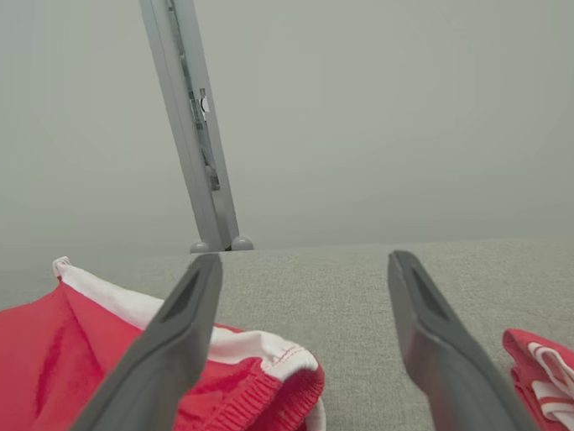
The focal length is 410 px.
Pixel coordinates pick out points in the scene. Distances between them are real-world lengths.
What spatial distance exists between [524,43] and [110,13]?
57.1 centimetres

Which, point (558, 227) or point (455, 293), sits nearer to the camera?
point (455, 293)

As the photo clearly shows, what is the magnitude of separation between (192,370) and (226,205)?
0.62 meters

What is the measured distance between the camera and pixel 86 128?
658 millimetres

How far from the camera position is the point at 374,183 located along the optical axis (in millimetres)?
637

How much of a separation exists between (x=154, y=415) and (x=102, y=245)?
75.1 centimetres

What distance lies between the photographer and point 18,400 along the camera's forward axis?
226 millimetres

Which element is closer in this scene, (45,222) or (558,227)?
(558,227)

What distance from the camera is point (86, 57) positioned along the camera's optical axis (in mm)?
607

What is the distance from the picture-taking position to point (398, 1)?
520mm

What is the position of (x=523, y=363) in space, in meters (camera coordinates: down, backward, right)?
(0.079, -0.219, 0.126)

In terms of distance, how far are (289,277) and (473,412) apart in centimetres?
31.7

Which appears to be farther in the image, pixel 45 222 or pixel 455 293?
pixel 45 222

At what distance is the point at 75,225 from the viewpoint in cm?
74.2

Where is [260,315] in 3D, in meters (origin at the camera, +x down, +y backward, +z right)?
(0.078, -0.326, -0.021)

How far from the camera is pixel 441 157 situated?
601 millimetres

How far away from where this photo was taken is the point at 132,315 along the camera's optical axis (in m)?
0.28

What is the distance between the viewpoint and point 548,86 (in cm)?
53.4

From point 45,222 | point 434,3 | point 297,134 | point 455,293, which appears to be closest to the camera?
point 455,293

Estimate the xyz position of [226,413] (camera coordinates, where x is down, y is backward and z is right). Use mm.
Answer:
(80, -169, -24)

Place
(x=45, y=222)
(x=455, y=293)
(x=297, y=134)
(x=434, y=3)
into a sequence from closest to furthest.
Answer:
1. (x=455, y=293)
2. (x=434, y=3)
3. (x=297, y=134)
4. (x=45, y=222)

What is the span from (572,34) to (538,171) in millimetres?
189

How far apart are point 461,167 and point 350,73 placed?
8.47 inches
